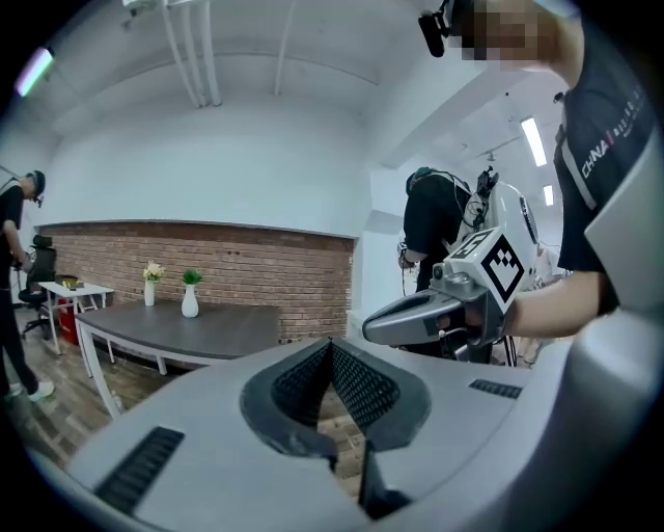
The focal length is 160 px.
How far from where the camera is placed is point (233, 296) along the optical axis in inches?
47.82

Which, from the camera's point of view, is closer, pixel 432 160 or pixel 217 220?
pixel 217 220

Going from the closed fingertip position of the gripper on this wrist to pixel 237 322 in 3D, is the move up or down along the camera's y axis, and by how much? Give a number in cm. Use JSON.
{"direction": "down", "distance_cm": 30.2}

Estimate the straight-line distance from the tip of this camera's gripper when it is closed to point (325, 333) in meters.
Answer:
1.487

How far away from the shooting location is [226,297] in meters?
1.192

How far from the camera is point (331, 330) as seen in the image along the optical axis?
1478 millimetres

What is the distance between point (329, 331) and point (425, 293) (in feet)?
4.737

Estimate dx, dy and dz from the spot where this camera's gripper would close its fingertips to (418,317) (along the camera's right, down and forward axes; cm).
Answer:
(7.4, -0.3, 2.2)

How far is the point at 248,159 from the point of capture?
3.820ft

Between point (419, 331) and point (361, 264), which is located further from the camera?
point (361, 264)

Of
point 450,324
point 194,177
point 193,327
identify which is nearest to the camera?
point 450,324

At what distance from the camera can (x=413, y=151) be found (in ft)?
3.704

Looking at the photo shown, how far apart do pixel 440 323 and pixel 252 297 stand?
1.407 meters

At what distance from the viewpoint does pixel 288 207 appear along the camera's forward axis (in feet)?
4.160

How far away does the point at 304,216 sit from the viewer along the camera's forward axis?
1.306 m

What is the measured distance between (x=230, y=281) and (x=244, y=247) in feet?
1.025

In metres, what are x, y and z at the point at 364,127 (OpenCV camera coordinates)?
(0.419, -1.713, 1.579)

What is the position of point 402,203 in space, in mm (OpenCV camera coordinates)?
(682, -584, 1382)

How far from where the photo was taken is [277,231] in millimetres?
1365

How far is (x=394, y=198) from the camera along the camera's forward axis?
135.7 centimetres

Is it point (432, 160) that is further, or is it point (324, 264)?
point (432, 160)

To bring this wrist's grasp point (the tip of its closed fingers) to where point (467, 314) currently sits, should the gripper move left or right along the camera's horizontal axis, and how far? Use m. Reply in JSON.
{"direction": "right", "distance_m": 0.128}

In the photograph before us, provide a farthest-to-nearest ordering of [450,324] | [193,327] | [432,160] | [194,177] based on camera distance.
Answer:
[432,160] > [194,177] > [193,327] > [450,324]

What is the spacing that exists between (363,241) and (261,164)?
1.163m

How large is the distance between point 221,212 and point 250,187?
0.320 m

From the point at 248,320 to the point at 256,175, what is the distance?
1.179 m

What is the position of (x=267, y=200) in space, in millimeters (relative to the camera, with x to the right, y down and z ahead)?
(-539, -535, 1211)
